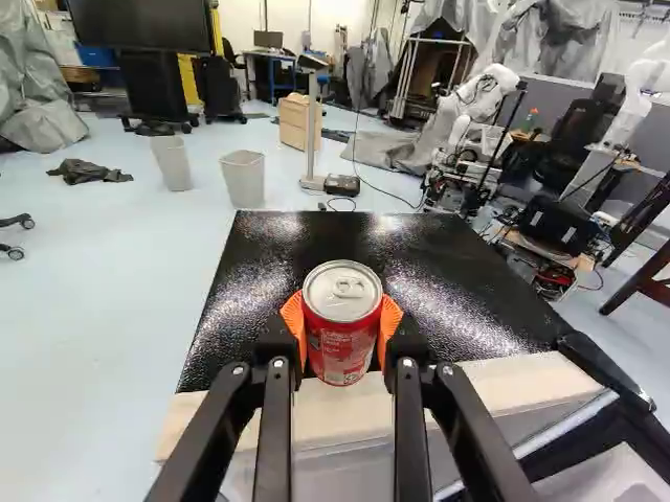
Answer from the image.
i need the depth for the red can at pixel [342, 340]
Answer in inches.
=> 6.9 in.
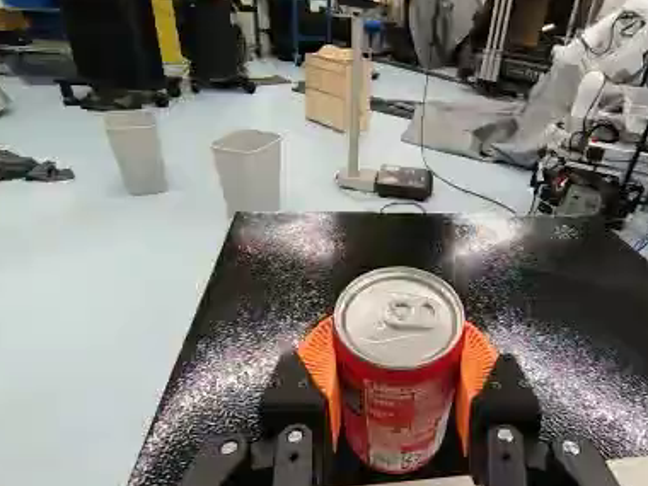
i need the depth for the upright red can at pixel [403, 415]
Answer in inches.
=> 6.9 in.
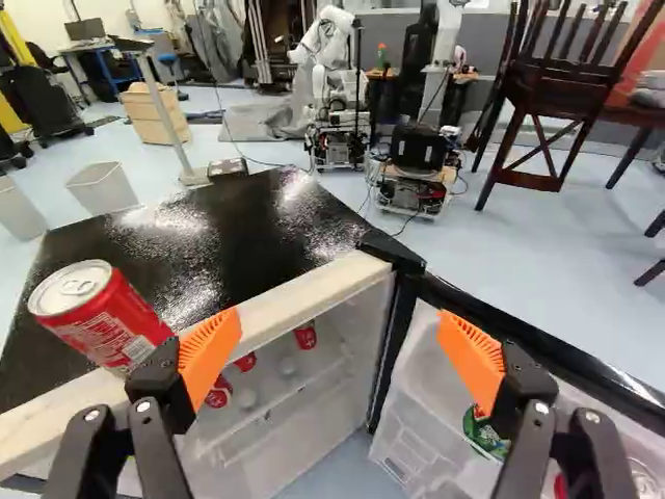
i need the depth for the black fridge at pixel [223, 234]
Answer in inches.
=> 15.7 in.
